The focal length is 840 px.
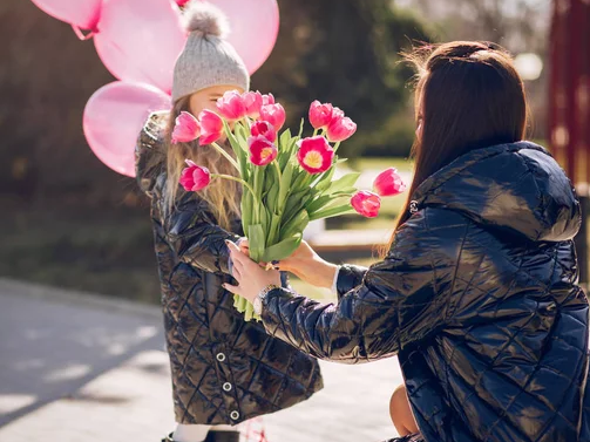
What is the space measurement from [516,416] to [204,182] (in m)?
1.06

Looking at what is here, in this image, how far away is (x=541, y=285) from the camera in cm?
199

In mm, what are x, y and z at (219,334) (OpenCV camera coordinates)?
(-267, 405, 3004)

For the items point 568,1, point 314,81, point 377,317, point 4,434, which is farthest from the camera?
point 314,81

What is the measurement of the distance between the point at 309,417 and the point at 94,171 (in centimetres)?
890

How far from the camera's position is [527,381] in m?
1.96

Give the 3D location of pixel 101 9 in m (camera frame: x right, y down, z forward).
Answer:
(-0.94, -1.02, 4.08)

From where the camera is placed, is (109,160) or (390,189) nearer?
(390,189)

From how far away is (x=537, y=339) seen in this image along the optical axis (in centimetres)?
198

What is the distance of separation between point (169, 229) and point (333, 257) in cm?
789

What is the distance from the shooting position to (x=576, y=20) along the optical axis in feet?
30.6

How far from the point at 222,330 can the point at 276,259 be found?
0.64m

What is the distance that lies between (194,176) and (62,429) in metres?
3.10

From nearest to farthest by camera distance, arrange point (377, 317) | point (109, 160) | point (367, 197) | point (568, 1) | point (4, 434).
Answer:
point (377, 317) → point (367, 197) → point (109, 160) → point (4, 434) → point (568, 1)

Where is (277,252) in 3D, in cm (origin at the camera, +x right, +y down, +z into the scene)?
(-5, 9, 244)

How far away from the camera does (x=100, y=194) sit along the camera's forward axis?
1323cm

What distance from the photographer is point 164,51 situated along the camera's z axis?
398 centimetres

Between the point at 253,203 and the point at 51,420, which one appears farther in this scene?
the point at 51,420

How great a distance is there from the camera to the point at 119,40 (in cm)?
400

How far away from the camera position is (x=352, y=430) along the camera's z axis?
4.86m

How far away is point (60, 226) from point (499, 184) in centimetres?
1262

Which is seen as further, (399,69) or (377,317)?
(399,69)

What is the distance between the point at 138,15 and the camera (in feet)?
13.0
